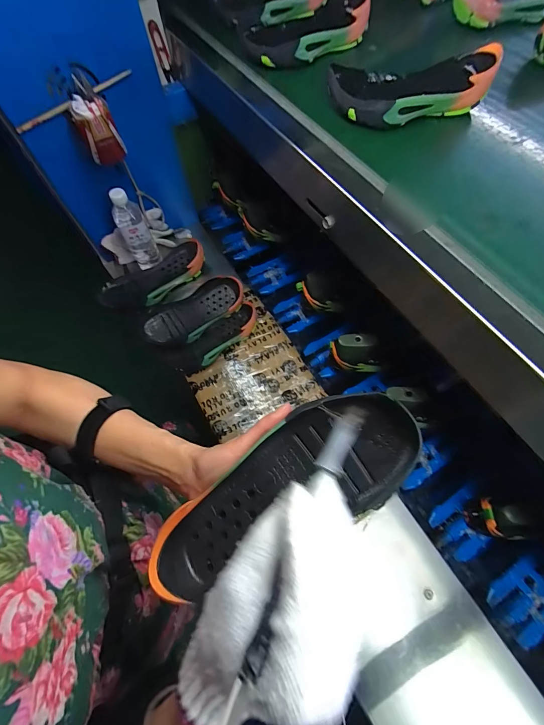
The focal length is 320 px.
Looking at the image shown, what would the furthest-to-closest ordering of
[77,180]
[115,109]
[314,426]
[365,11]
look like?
[77,180], [115,109], [365,11], [314,426]

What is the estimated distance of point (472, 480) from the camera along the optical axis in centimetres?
74.3

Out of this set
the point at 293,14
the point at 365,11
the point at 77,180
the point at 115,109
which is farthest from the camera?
the point at 77,180

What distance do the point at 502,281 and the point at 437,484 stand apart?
615 mm

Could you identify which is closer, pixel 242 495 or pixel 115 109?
pixel 242 495

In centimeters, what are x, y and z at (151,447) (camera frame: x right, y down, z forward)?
(-12.0, 8.5, 31.3)

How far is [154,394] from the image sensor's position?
67.9cm

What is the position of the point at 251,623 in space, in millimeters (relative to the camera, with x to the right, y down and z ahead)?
(-11, 140, 169)

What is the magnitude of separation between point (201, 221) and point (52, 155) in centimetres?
37.8

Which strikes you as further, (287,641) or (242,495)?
(242,495)

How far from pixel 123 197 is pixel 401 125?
0.536 meters

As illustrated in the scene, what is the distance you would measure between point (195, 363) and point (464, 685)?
1.088m

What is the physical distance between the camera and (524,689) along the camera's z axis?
75.2cm

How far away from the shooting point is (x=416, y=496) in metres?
0.795

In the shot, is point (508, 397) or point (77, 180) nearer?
point (508, 397)

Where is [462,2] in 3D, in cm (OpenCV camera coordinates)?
(32.6, -61.6, 53.9)

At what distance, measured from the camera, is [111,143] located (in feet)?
1.954

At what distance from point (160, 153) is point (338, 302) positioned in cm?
55.5

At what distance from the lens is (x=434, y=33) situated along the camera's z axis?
59.3 cm

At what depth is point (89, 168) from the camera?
27.22 inches

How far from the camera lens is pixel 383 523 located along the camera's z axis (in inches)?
22.30

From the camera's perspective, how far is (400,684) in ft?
3.012

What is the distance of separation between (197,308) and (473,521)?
0.688 meters
